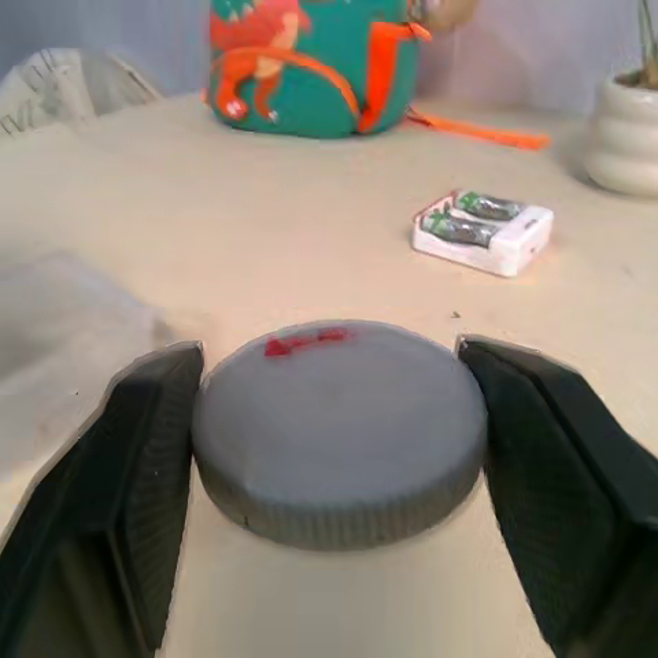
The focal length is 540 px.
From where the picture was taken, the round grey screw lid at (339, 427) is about 8.1 centimetres away.
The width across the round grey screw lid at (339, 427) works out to 4.5 centimetres.
